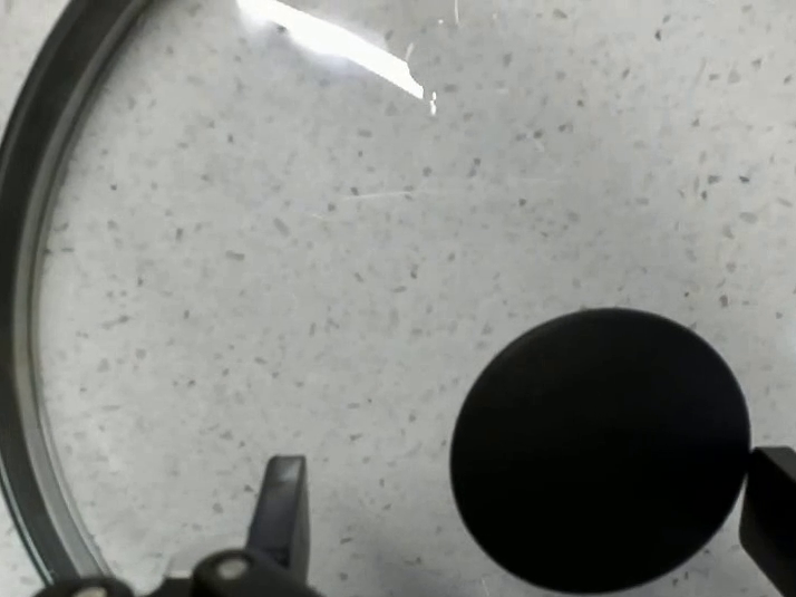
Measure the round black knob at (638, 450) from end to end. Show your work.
True span ≈ 5.7 cm
Endpoints: (452, 450), (748, 450)
Span in pixels = 748 − 452 = 296 px
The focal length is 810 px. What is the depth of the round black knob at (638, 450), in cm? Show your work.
Depth = focal length × true span / span in pixels = 810 × 5.7 / 296 = 15.6 cm
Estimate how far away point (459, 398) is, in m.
0.221
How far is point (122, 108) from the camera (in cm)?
19.6
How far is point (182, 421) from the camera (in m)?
0.219
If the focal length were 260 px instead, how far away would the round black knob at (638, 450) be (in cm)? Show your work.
Depth = focal length × true span / span in pixels = 260 × 5.7 / 296 = 5.0 cm
